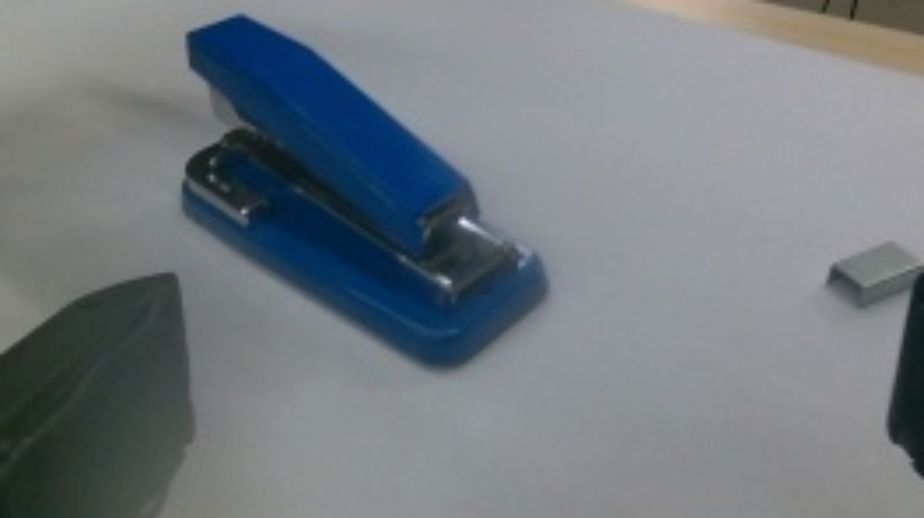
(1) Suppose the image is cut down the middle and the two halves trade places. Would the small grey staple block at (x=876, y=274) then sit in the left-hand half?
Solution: Yes
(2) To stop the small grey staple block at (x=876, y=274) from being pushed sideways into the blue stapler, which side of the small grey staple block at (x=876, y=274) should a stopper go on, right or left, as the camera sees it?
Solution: Left
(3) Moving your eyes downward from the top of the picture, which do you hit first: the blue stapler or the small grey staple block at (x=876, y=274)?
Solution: The blue stapler
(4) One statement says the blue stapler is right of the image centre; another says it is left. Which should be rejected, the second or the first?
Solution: The first
